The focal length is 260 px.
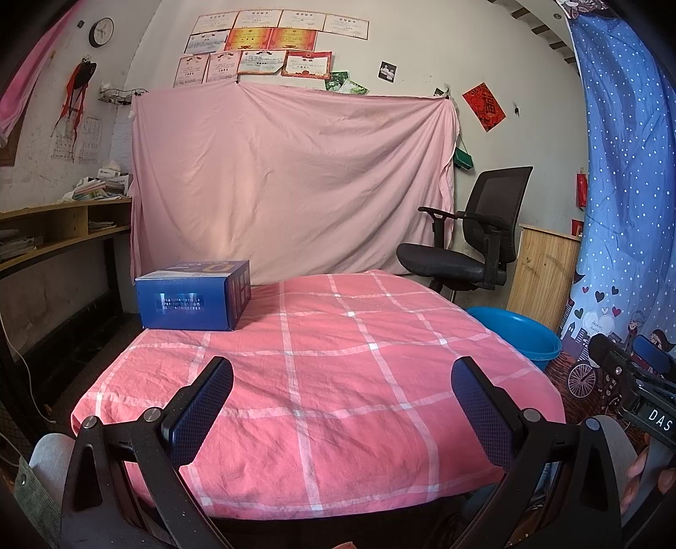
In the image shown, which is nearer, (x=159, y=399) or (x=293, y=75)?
(x=159, y=399)

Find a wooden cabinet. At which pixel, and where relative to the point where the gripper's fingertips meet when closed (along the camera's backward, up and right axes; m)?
[543, 275], offset (-0.631, 0.073, 0.778)

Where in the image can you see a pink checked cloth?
(338, 372)

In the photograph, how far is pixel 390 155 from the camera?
4.336ft

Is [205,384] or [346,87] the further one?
[346,87]

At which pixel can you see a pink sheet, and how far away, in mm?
[292, 182], 1267 mm

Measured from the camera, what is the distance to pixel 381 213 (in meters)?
1.383

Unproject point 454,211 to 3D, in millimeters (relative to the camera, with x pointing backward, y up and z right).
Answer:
(-1510, 473, 743)

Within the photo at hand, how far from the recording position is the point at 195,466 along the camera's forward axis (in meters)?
0.148

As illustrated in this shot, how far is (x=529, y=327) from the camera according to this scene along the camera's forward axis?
551 mm

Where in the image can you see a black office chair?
(469, 249)

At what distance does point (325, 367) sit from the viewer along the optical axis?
0.279m

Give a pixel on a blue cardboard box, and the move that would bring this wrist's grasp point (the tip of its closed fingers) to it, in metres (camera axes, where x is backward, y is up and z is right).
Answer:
[192, 296], offset (-0.167, 0.021, -0.189)

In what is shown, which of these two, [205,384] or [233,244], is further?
[233,244]

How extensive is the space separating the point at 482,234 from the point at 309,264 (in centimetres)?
93.4

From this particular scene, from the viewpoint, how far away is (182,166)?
42.64 inches

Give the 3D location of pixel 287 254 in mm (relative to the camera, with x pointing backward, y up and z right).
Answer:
(-1367, 167, -278)

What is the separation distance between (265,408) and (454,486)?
0.622ft

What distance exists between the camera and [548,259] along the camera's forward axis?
735mm

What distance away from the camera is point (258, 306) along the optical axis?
42.3 cm

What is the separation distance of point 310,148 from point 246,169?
35.5 centimetres

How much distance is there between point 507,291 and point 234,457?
216.0 centimetres
